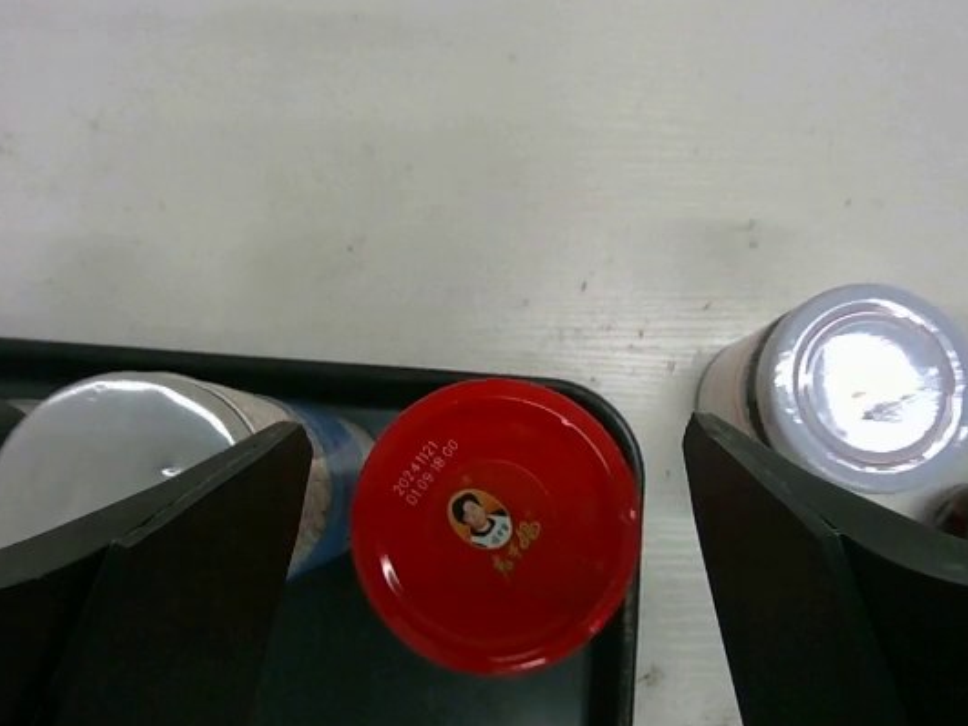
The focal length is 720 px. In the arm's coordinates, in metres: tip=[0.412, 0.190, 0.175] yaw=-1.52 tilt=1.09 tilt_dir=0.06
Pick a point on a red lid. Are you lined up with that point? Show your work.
Red lid: at (494, 524)
Where the gripper would land if lowered vertically: (499, 441)
Gap right in the picture ≈ -0.001 m
Gap up in the picture ≈ -0.018 m
Picture right, in the arm's axes = (cos(yaw), sin(yaw)) = (cos(-1.52), sin(-1.52)) = (0.051, -0.999)
Picture up, in the arm's axes = (-sin(yaw), cos(yaw)) = (0.999, 0.051)
Move = gap right * picture right + gap up * picture up = -0.001 * (0.051, -0.999) + (-0.018) * (0.999, 0.051) = (-0.018, 0.000) m
New position = tip + move = (0.412, 0.190) + (-0.018, 0.000) = (0.394, 0.190) m
Length of the move = sqrt((-0.018)^2 + 0.000^2) = 0.018 m
Lined up (within 0.02 m)? 0.018 < 0.02, so yes
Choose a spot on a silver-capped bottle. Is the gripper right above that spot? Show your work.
Silver-capped bottle: at (863, 387)
Where the gripper would land if lowered vertically: (499, 441)
Gap right in the picture ≈ 0.103 m
Gap up in the picture ≈ 0.017 m
Picture right, in the arm's axes = (cos(yaw), sin(yaw)) = (cos(-1.52), sin(-1.52)) = (0.051, -0.999)
Picture up, in the arm's axes = (-sin(yaw), cos(yaw)) = (0.999, 0.051)
Move = gap right * picture right + gap up * picture up = 0.103 * (0.051, -0.999) + 0.017 * (0.999, 0.051) = (0.022, -0.102) m
New position = tip + move = (0.412, 0.190) + (0.022, -0.102) = (0.434, 0.088) m
Length of the move = sqrt(0.022^2 + (-0.102)^2) = 0.104 m
Lined up (within 0.02 m)? 0.104 >= 0.02, so no
